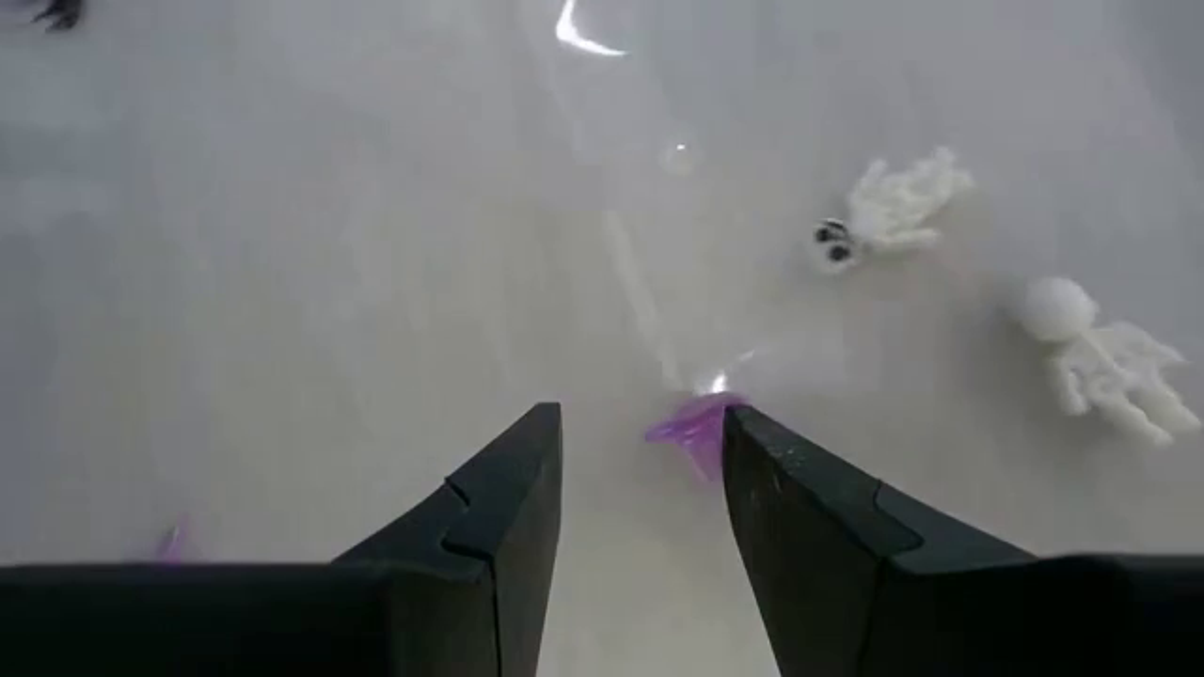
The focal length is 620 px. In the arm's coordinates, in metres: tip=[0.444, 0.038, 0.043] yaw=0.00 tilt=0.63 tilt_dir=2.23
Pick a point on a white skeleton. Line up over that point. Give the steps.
White skeleton: at (1110, 360)
Going straight down, the gripper lands at: (713, 436)
Offset right in the picture ~ 0.075 m
Offset up in the picture ~ 0.014 m
Picture right, in the arm's axes = (cos(yaw), sin(yaw)) = (cos(0.00), sin(0.00)) = (1.000, 0.000)
Picture up, in the arm's axes = (-sin(yaw), cos(yaw)) = (0.000, 1.000)
Move = offset right * picture right + offset up * picture up = 0.075 * (1.000, 0.000) + 0.014 * (0.000, 1.000) = (0.075, 0.014) m
New position = tip + move = (0.444, 0.038) + (0.075, 0.014) = (0.519, 0.052) m
Distance to move = sqrt(0.075**2 + 0.014**2) = 0.076 m
Lined up before moving (within 0.02 m)? 0.076 >= 0.02, so no
